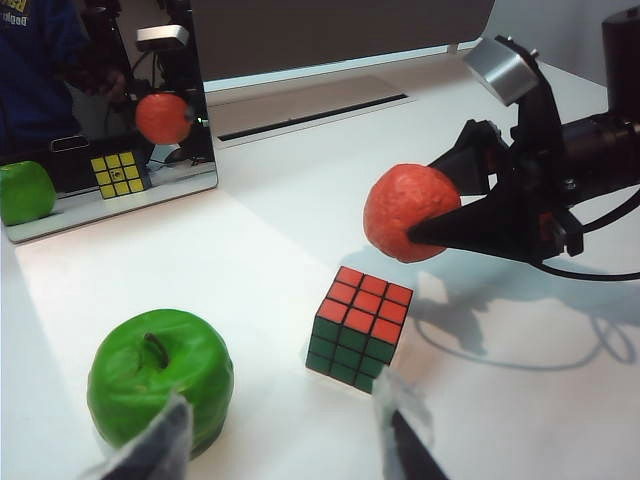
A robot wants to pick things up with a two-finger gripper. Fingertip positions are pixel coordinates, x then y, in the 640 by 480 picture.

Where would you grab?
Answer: [[73, 397], [242, 359]]

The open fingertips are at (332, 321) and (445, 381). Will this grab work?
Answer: No

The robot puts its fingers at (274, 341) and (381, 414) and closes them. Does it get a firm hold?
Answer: No

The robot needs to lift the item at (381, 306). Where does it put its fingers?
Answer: [[299, 327], [405, 370]]

